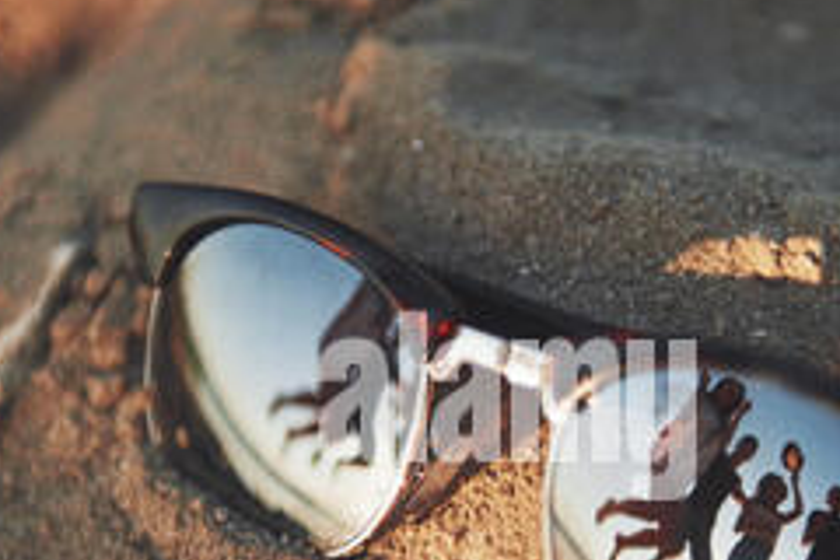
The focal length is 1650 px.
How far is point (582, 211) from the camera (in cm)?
25.7
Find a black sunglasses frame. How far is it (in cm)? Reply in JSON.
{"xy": [488, 309], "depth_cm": 25.2}
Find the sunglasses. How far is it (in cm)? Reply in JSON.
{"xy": [621, 449], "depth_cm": 23.8}
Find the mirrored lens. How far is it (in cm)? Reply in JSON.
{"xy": [747, 530], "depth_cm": 23.3}
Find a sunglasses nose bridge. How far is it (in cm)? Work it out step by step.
Position in the image: (491, 358)
Edge pixels: (435, 355), (551, 365)
Apparent size = √((551 - 435)² + (365 - 355)²) = 116 px
Actual size ≈ 1.7 cm
Distance = focal length · actual size / apparent size = 1650 · 1.7 / 116 = 24.2 cm
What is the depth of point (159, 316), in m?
0.27
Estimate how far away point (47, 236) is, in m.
0.29
